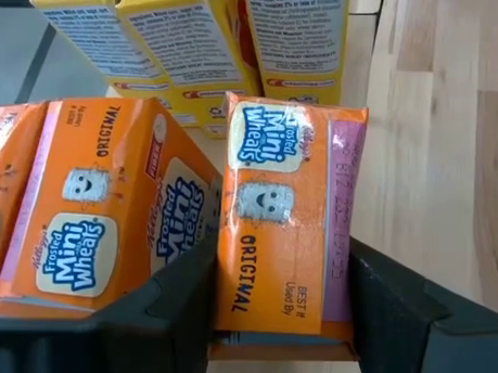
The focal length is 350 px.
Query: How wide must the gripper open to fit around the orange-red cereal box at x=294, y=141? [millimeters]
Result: 32
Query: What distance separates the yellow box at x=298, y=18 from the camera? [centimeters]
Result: 13.9
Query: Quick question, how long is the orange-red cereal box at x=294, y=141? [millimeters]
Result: 61
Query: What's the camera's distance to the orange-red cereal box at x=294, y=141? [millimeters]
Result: 96
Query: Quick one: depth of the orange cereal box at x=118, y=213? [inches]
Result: 4.3
